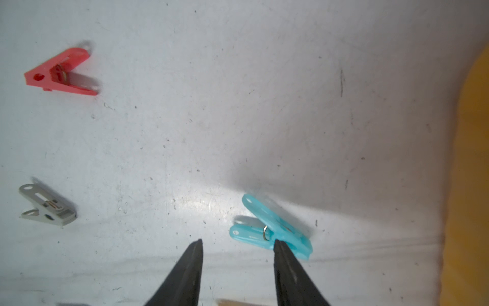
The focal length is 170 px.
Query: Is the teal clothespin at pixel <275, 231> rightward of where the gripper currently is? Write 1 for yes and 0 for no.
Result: 1
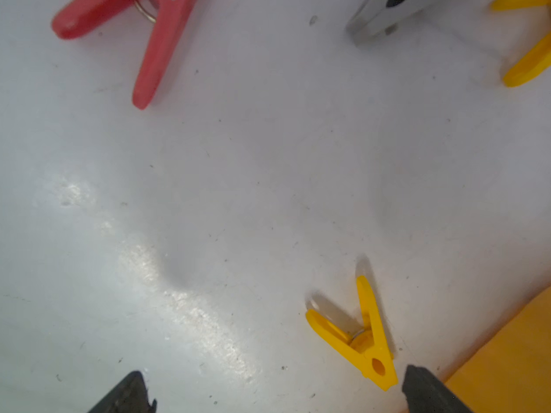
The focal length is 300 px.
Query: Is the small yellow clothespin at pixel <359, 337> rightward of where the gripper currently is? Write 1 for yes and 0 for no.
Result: 1
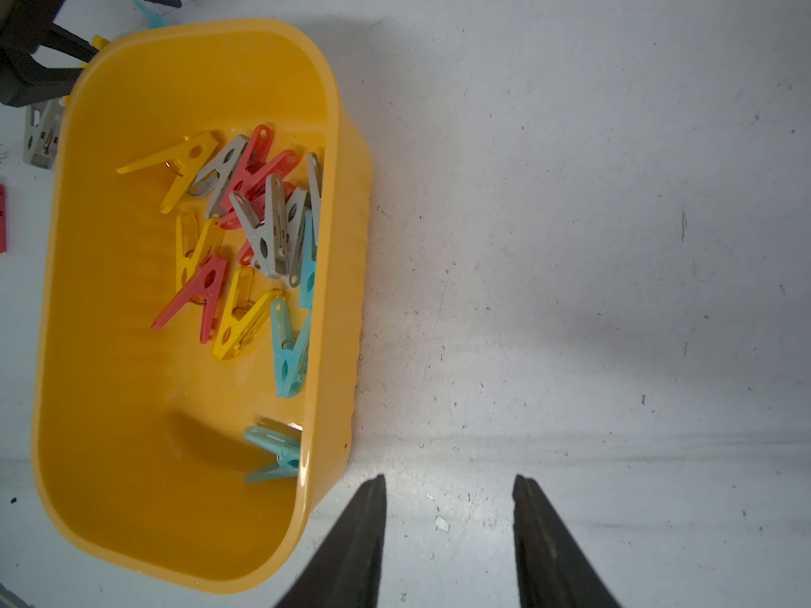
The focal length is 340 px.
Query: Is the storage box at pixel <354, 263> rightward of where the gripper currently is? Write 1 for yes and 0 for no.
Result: 0
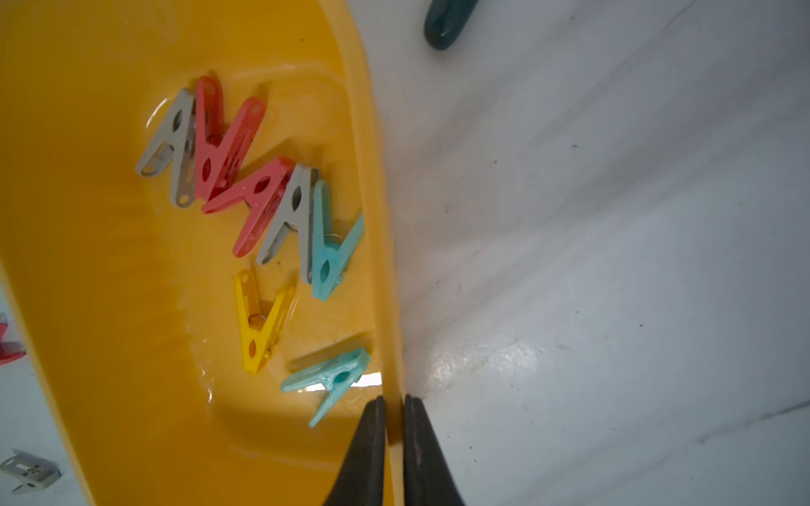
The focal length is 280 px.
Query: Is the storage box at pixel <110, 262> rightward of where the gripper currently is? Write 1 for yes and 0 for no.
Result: 0
